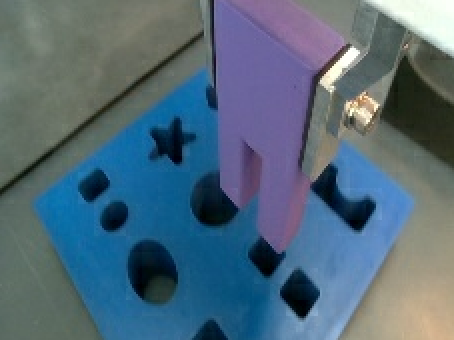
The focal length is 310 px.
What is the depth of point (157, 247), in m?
0.246
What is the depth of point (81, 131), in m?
0.359
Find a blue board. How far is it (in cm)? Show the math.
Position in the image: (139, 219)
Edge pixels: (67, 178), (338, 336)
Size in the image = √((338 − 67)² + (336 − 178)²) = 314 px
True size ≈ 23.6 cm
Depth = focal length × true size / size in the image = 310 × 23.6 / 314 = 23.3 cm
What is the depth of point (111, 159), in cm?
27.8
